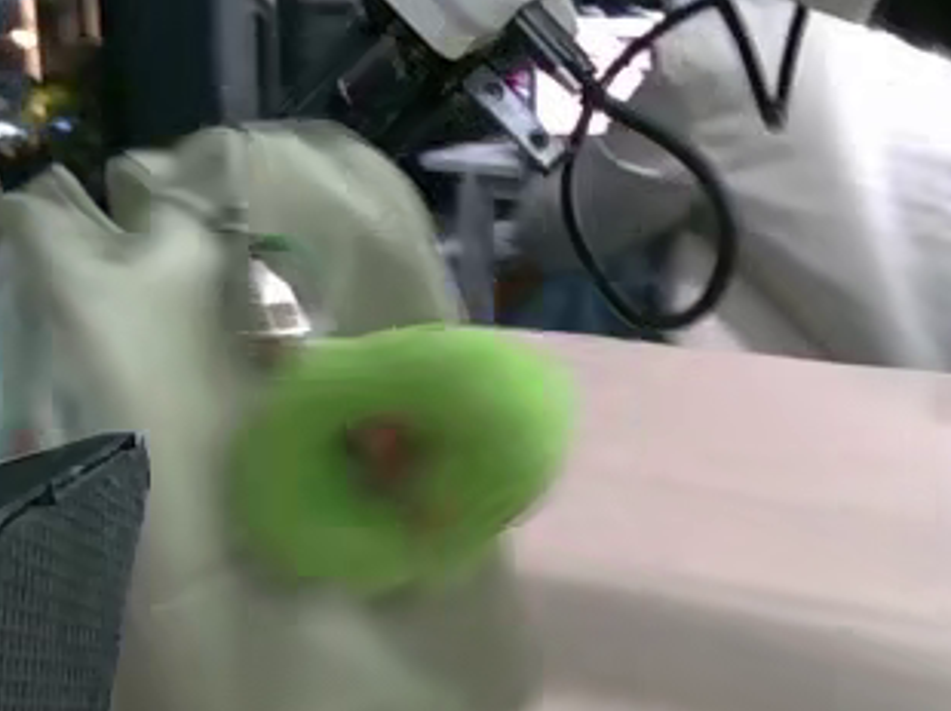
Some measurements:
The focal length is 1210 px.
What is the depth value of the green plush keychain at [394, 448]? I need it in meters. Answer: Somewhere near 0.281 meters.
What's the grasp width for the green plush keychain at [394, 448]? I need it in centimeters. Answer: Probably around 7.6 centimeters.
